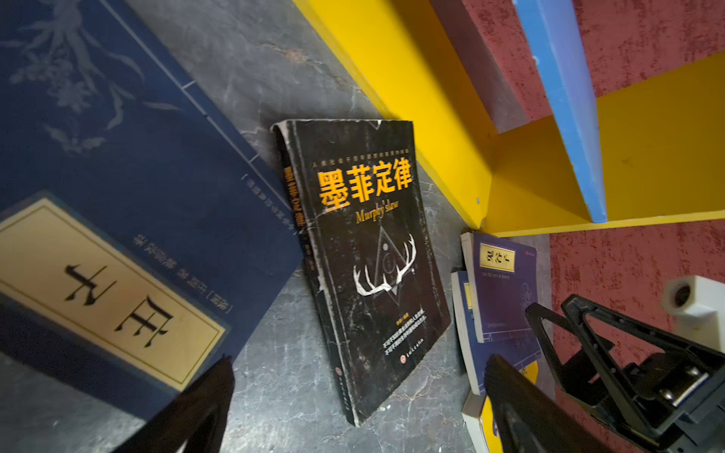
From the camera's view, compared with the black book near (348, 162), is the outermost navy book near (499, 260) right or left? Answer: right
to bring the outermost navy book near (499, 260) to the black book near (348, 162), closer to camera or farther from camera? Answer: closer
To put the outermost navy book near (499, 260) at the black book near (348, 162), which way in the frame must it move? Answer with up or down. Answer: up
